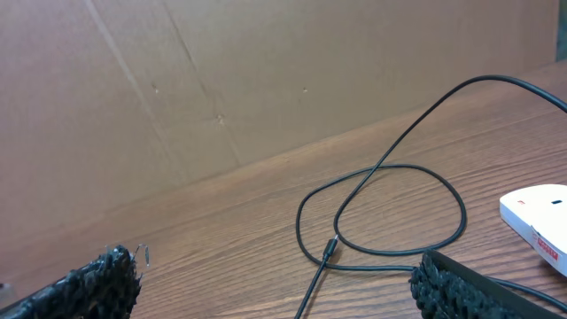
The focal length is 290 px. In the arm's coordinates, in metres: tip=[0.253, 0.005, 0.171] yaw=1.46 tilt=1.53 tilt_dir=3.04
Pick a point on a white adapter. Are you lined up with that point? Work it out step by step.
White adapter: pixel (534, 205)
Spot straight below the gripper: below the image
Offset right in the image ≈ 0.192 m
Offset up in the image ≈ 0.151 m
Image right, in the arm's axes = (cos(yaw), sin(yaw)) = (cos(1.46), sin(1.46)) = (0.111, 0.994)
Image up, in the arm's axes = (-sin(yaw), cos(yaw)) = (-0.994, 0.111)
Move = offset right × image right + offset up × image up = 0.192 × (0.111, 0.994) + 0.151 × (-0.994, 0.111) = (-0.129, 0.208) m
Goal = tip + move = (0.253, 0.005) + (-0.129, 0.208) = (0.124, 0.213) m
Length of the move = √((-0.129)² + 0.208²) = 0.245 m
Lined up (within 0.02 m)? 0.245 ≥ 0.02, so no
